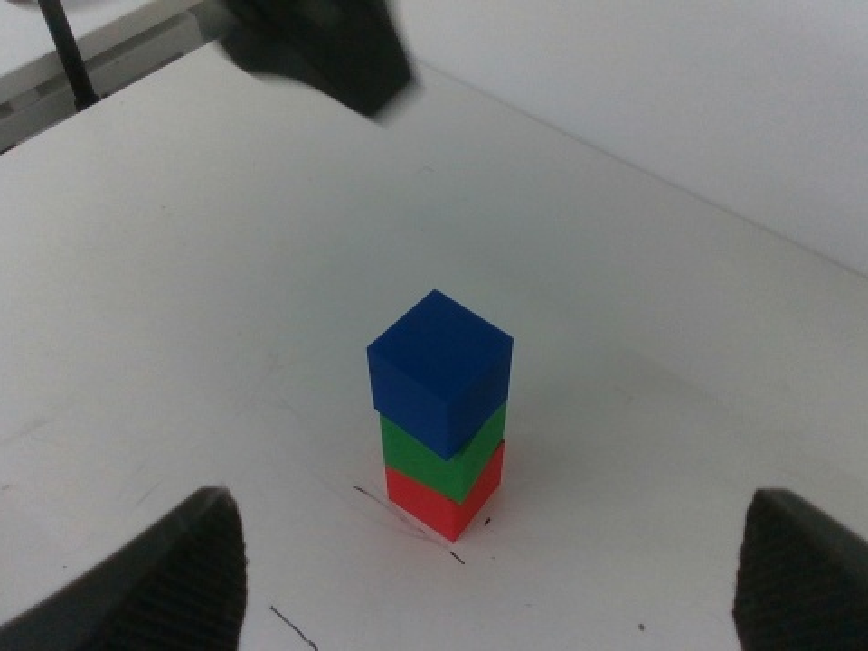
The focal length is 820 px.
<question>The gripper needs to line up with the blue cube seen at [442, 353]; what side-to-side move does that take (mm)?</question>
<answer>The arm's lateral step to align the jaws with the blue cube seen at [442, 353] is 10 mm to the left.</answer>
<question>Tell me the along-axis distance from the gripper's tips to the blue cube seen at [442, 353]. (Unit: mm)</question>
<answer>The approach-axis offset between the TCP and the blue cube seen at [442, 353] is 254 mm.</answer>
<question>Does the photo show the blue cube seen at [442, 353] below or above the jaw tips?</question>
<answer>In the photo, the blue cube seen at [442, 353] is above the jaw tips.</answer>
